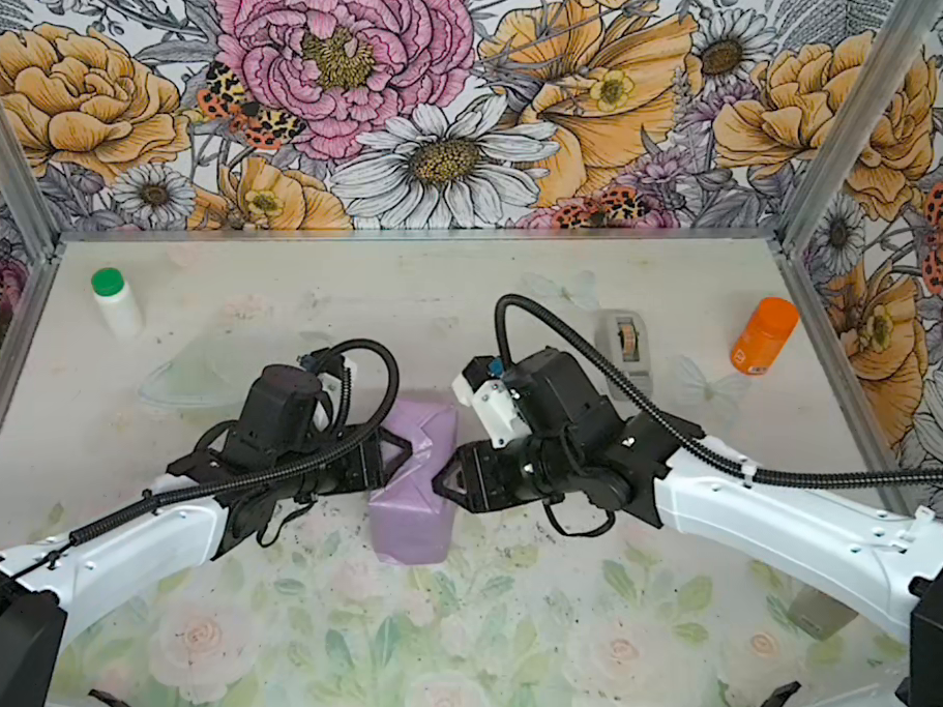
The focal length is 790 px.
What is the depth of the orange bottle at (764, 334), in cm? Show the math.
Physical size ≈ 11.4 cm
Edge pixels: (741, 371), (786, 298)
Apparent size = sqrt((786 - 741)^2 + (371 - 298)^2) = 86 px
Depth = focal length * physical size / apparent size = 790 * 11.4 / 86 = 104.7 cm
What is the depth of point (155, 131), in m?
1.134
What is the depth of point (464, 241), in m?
1.265
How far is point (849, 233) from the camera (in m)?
1.154
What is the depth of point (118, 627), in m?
0.862
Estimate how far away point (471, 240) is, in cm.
127.8
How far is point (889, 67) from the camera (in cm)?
103.5
